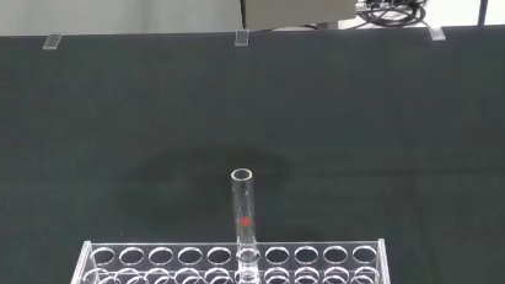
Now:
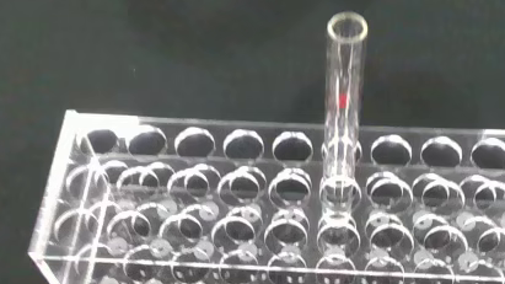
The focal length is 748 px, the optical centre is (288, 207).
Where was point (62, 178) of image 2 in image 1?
[80, 276]
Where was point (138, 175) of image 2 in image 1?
[126, 273]
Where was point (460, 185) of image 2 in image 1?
[318, 271]
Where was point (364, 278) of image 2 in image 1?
out of view
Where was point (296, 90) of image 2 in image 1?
[227, 241]
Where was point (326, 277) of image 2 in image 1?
out of view
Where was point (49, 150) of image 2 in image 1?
[66, 281]
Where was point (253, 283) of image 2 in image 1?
out of view
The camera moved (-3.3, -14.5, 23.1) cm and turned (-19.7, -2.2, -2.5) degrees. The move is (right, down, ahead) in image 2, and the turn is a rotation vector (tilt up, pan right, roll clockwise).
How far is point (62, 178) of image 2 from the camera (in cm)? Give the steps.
Match in image 1: (80, 276)
Lens distortion: small
Corrected for the turn = (80, 276) rotated by (19.7, 2.2, 2.5) degrees = (108, 6)
Shift in y = 6 - 178 = -172 px
Pixels from centre = 6 - 207 = -201 px
Depth = (focal length * move down - pixels from centre * move ahead) / shift = (748 * (-14.5) - (-201) * 23.1) / (-172) = (-10846 - (-4643.1)) / (-172) = -6202.9 / (-172) = 36.1 cm
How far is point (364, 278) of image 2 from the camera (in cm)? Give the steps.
Match in image 1: out of view, so can't triangulate
Estimated depth ≈ 36.0 cm
